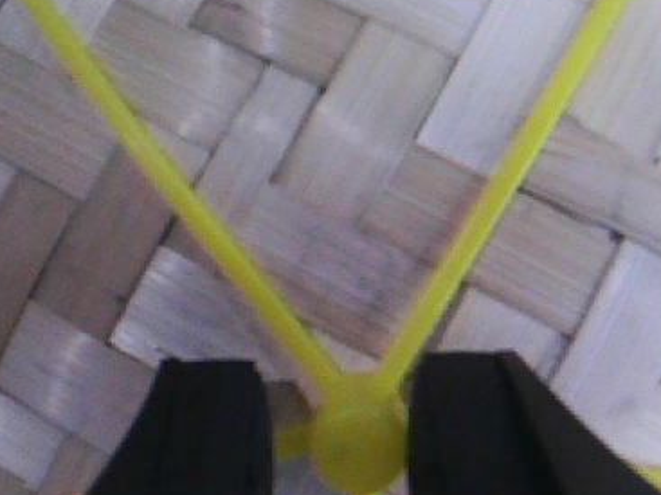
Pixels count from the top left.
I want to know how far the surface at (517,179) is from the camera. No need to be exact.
~0.14 m
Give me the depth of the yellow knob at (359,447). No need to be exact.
~0.13 m
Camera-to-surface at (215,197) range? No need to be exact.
~0.14 m
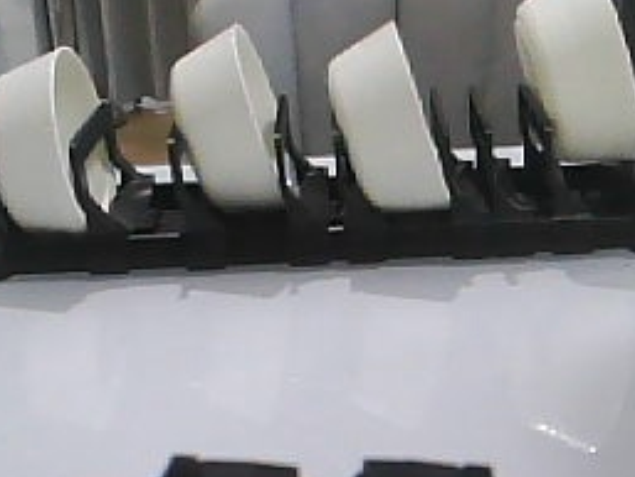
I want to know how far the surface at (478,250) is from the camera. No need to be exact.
~0.70 m
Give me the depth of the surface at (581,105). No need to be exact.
~0.68 m
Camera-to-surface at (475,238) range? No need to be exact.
~0.70 m
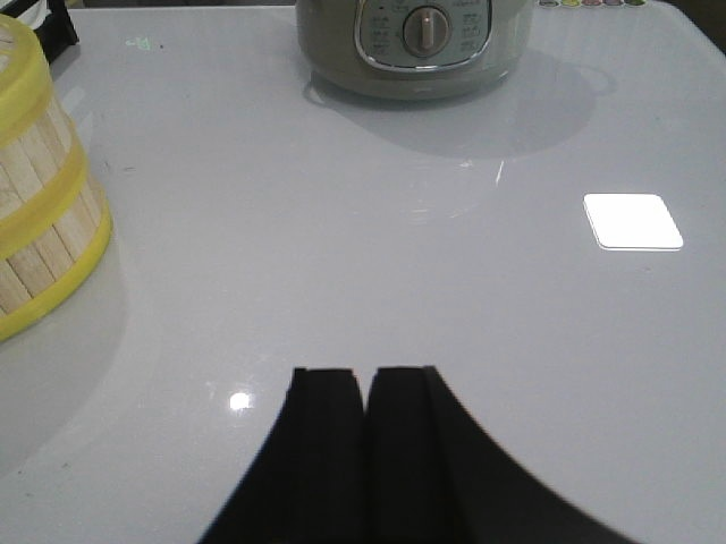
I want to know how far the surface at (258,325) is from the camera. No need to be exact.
~0.37 m
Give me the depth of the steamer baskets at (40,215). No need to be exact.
~0.36 m
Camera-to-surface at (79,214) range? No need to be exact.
~0.39 m
